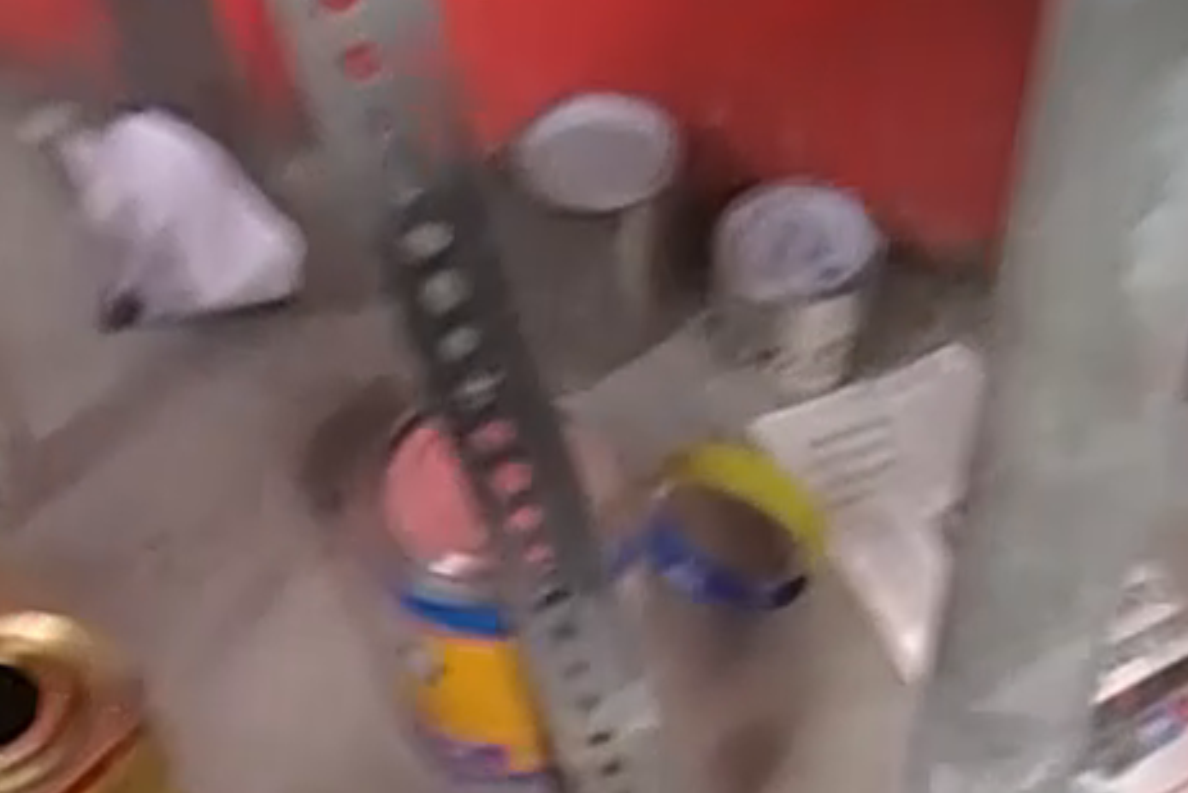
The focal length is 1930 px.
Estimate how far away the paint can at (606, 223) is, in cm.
89.7
